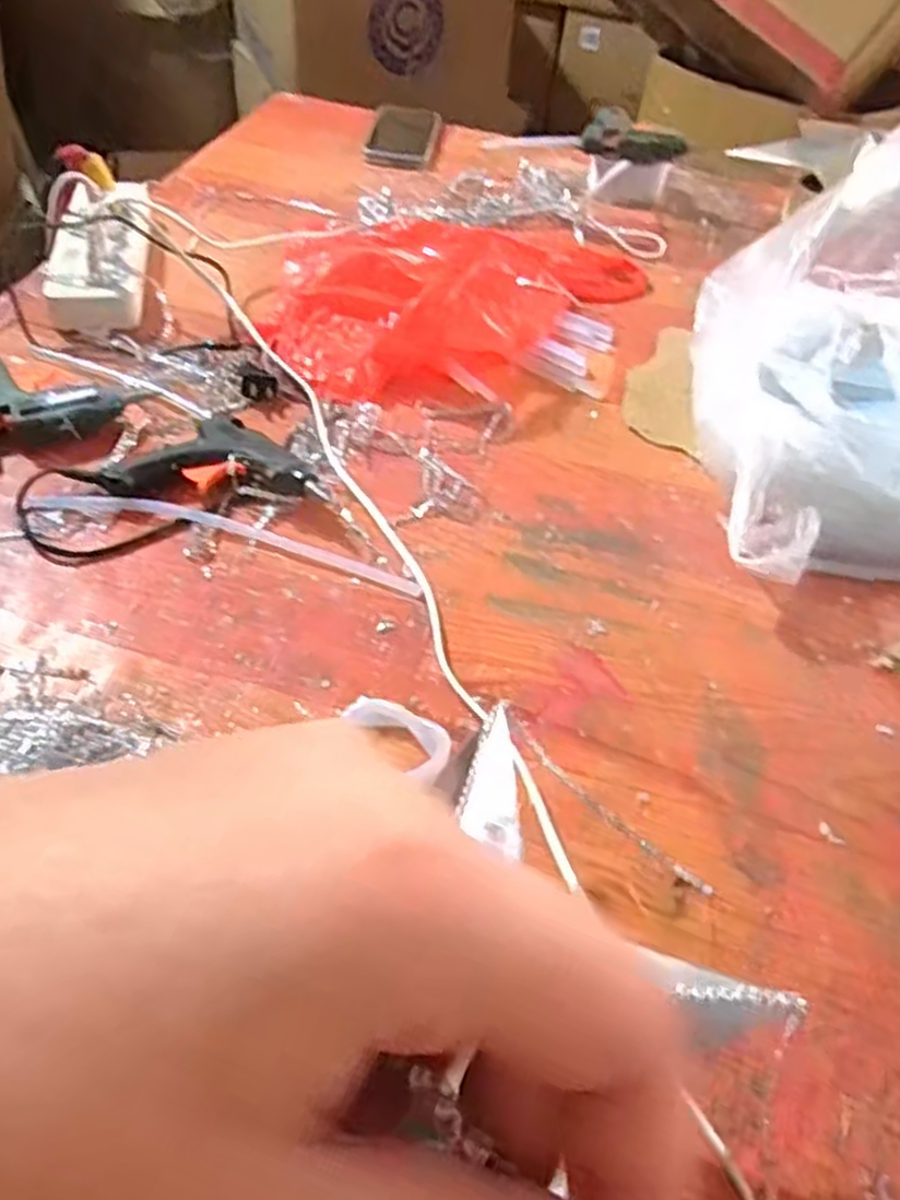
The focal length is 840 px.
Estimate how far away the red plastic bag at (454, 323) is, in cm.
73.8
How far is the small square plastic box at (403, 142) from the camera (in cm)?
100.3
